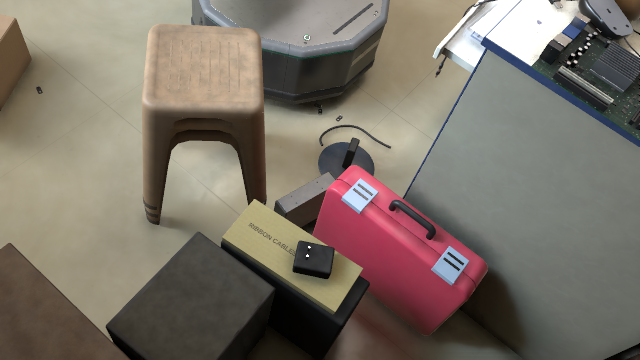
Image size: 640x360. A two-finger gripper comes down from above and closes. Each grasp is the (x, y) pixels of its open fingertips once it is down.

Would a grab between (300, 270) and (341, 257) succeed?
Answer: No

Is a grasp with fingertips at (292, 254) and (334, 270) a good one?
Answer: Yes

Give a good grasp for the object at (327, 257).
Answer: [[309, 278], [316, 242]]

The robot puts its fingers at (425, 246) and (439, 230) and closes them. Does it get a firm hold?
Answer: No

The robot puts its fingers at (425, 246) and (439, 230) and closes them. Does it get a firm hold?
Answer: No

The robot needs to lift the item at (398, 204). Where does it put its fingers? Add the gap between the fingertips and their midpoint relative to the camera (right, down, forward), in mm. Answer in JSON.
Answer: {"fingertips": [[413, 236], [416, 208]], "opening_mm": 68, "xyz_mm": [203, 91, 1206]}

